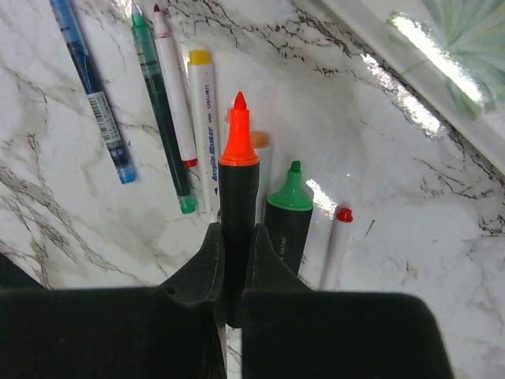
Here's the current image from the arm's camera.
For the next grasp on the thin white pen @ (163, 41), shift left or shift right?
left
Which way is the green pen @ (144, 43), left or right of the gripper jaws?
left
Which way is the blue pen @ (116, 153) from the gripper, left or right?
left
Range to the blue pen @ (116, 153) in cm?
19.2
How far ahead of the fingertips, in the direction they point, is the thin white pen @ (163, 41) in cm?
8.2
Suppose you drive the end effector forward by 3.5 cm. Would you still come up short of the green pen @ (144, 43)? Yes or no?
yes
